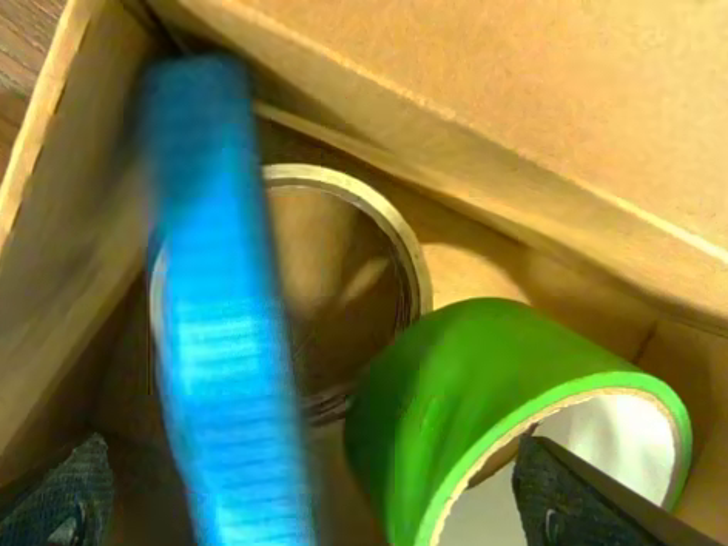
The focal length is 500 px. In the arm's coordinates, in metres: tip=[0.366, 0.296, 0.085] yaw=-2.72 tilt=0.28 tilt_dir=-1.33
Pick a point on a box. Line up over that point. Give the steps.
Box: pixel (28, 309)
Spot straight below the gripper: (304, 333)
Error right in the picture ≈ -0.057 m
Error up in the picture ≈ 0.028 m
Picture right, in the arm's axes = (cos(yaw), sin(yaw)) = (cos(-2.72), sin(-2.72)) = (-0.912, -0.409)
Picture up, in the arm's axes = (-sin(yaw), cos(yaw)) = (0.409, -0.912)
Move = error right × picture right + error up × picture up = -0.057 × (-0.912, -0.409) + 0.028 × (0.409, -0.912) = (0.063, -0.002) m
Target = tip + move = (0.366, 0.296) + (0.063, -0.002) = (0.429, 0.294) m
Distance to move = √(0.063² + (-0.002)²) = 0.063 m
Lined up before the move (within 0.02 m)? 0.063 ≥ 0.02, so no
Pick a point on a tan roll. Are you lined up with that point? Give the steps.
Tan roll: pixel (344, 278)
Spot straight below the gripper: (304, 333)
Error right in the picture ≈ 0.014 m
Error up in the picture ≈ 0.021 m
Picture right, in the arm's axes = (cos(yaw), sin(yaw)) = (cos(-2.72), sin(-2.72)) = (-0.912, -0.409)
Picture up, in the arm's axes = (-sin(yaw), cos(yaw)) = (0.409, -0.912)
Move = error right × picture right + error up × picture up = 0.014 × (-0.912, -0.409) + 0.021 × (0.409, -0.912) = (-0.004, -0.025) m
Target = tip + move = (0.366, 0.296) + (-0.004, -0.025) = (0.362, 0.271) m
Distance to move = √((-0.004)² + (-0.025)²) = 0.025 m
Lined up (within 0.02 m)? 0.025 ≥ 0.02, so no
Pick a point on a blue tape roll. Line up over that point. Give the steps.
Blue tape roll: pixel (221, 309)
Spot straight below the gripper: (304, 333)
Error right in the picture ≈ -0.019 m
Error up in the picture ≈ 0.027 m
Picture right, in the arm's axes = (cos(yaw), sin(yaw)) = (cos(-2.72), sin(-2.72)) = (-0.912, -0.409)
Picture up, in the arm's axes = (-sin(yaw), cos(yaw)) = (0.409, -0.912)
Move = error right × picture right + error up × picture up = -0.019 × (-0.912, -0.409) + 0.027 × (0.409, -0.912) = (0.028, -0.017) m
Target = tip + move = (0.366, 0.296) + (0.028, -0.017) = (0.394, 0.279) m
Distance to move = √(0.028² + (-0.017)²) = 0.033 m
Lined up before the move (within 0.02 m)? 0.033 ≥ 0.02, so no
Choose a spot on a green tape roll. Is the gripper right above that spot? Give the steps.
Green tape roll: pixel (491, 401)
Spot straight below the gripper: (304, 333)
Error right in the picture ≈ 0.043 m
Error up in the picture ≈ 0.001 m
Picture right, in the arm's axes = (cos(yaw), sin(yaw)) = (cos(-2.72), sin(-2.72)) = (-0.912, -0.409)
Picture up, in the arm's axes = (-sin(yaw), cos(yaw)) = (0.409, -0.912)
Move = error right × picture right + error up × picture up = 0.043 × (-0.912, -0.409) + 0.001 × (0.409, -0.912) = (-0.039, -0.018) m
Target = tip + move = (0.366, 0.296) + (-0.039, -0.018) = (0.327, 0.278) m
Distance to move = √((-0.039)² + (-0.018)²) = 0.043 m
Lined up (within 0.02 m)? 0.043 ≥ 0.02, so no
